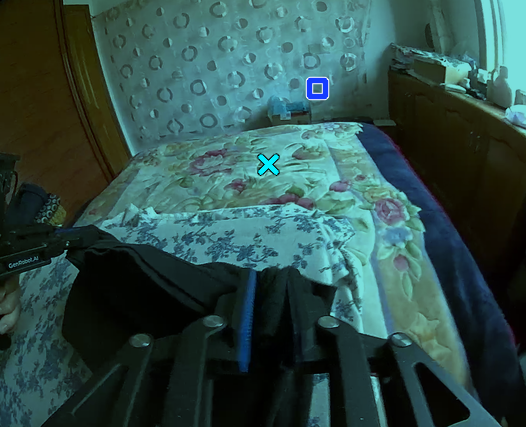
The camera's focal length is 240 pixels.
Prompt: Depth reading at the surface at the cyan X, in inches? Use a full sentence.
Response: In this image, the depth of the surface at the cyan X is roughly 39.8 inches.

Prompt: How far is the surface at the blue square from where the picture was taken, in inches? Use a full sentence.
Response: As far as I can tell, the surface at the blue square is 65.4 inches from the camera.

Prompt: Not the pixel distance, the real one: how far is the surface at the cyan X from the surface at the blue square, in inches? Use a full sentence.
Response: The estimated distance from the surface at the blue square to the surface at the cyan X is 41.7 inches.

